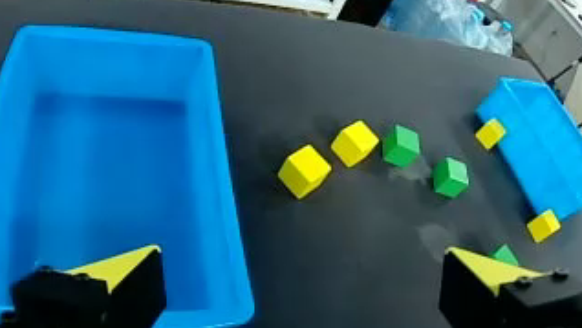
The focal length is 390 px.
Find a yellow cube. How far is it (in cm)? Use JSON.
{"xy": [306, 169], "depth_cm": 32.9}
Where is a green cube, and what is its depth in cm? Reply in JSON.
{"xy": [452, 182], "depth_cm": 40.1}
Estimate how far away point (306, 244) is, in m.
0.312
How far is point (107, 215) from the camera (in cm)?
25.5
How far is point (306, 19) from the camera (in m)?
0.546
